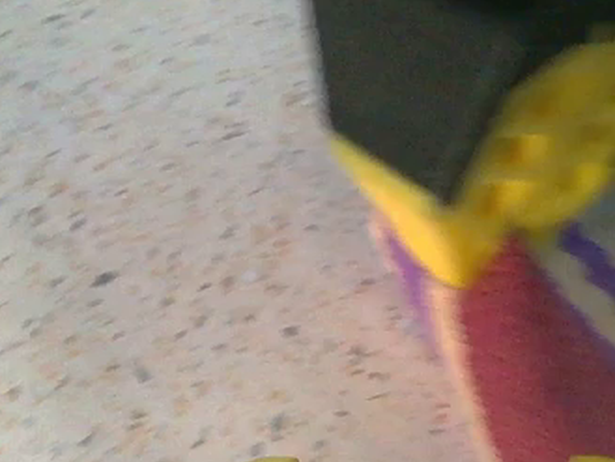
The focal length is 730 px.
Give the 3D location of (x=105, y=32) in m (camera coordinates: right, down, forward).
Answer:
(-0.063, -0.063, 0.244)

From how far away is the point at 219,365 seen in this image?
0.591ft

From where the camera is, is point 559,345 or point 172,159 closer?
point 559,345

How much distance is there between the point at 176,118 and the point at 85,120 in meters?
0.026

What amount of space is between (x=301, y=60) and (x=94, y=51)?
6.4 cm

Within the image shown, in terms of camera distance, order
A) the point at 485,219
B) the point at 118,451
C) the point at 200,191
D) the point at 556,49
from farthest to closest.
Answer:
the point at 200,191 → the point at 118,451 → the point at 485,219 → the point at 556,49

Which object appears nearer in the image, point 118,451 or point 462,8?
point 462,8

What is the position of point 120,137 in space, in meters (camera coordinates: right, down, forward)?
(-0.053, -0.027, 0.220)

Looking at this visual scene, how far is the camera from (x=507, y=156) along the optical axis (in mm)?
124

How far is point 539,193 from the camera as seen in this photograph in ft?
0.443

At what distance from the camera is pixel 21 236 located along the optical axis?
0.201 metres

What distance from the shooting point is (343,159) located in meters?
0.142

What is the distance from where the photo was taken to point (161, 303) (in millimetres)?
190

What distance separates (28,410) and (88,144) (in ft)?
0.254

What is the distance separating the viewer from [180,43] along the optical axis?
241 mm

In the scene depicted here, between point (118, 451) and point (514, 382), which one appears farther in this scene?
point (118, 451)

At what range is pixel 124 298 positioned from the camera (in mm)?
191

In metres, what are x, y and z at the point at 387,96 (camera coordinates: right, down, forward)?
(0.014, -0.023, 0.124)

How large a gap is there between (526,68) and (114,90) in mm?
157

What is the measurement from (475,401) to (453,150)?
0.184 feet

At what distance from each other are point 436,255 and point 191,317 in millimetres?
75

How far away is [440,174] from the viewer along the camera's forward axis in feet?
0.384

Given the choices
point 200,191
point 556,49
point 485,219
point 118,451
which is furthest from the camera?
point 200,191
